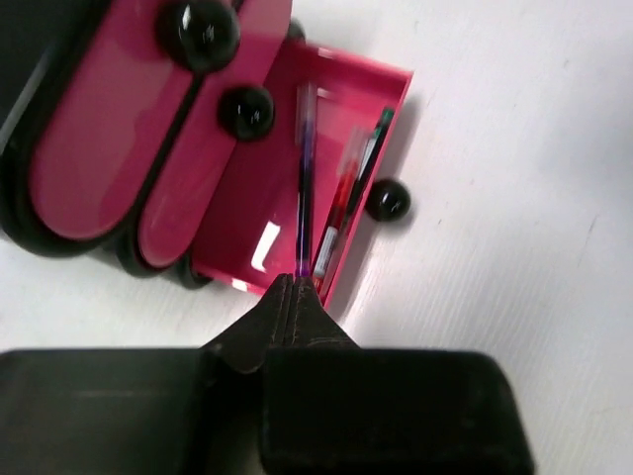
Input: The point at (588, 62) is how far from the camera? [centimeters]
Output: Approx. 27.8 cm
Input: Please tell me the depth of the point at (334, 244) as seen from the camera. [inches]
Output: Approx. 9.3 in
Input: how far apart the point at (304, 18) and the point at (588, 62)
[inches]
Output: Approx. 8.6 in
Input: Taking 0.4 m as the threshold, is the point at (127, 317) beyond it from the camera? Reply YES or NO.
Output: NO
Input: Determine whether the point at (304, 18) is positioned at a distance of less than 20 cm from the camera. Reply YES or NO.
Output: NO
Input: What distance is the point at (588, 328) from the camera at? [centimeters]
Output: Approx. 24.1 cm
